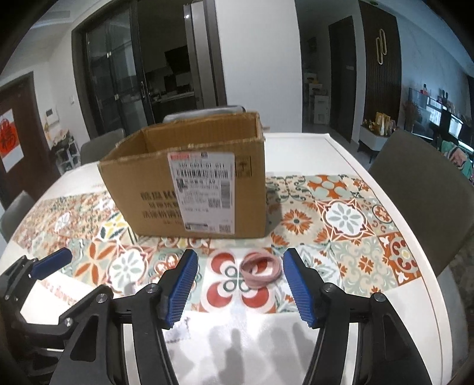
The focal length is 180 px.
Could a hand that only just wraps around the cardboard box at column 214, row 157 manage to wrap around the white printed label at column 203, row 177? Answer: yes
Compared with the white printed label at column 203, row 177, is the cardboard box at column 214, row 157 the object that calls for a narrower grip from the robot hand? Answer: no
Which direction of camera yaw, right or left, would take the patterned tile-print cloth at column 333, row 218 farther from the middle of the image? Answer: left
